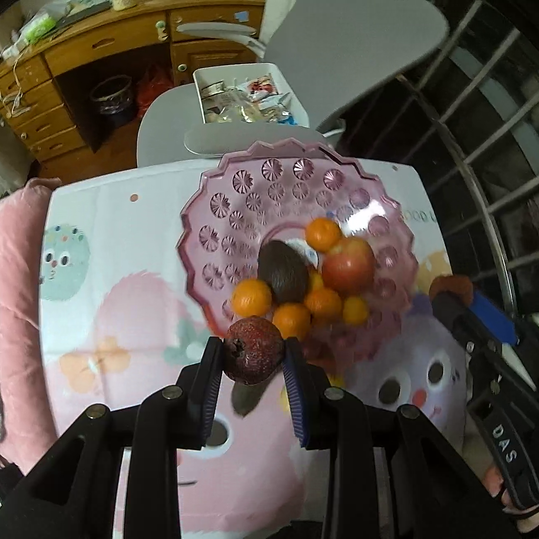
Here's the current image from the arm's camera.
To grasp the dark red wrinkled fruit near x=253, y=343, the gripper must open about three centimetres.
Measured point to point, the dark red wrinkled fruit near x=253, y=343 and the dark avocado near x=283, y=270 are fifteen centimetres apart.
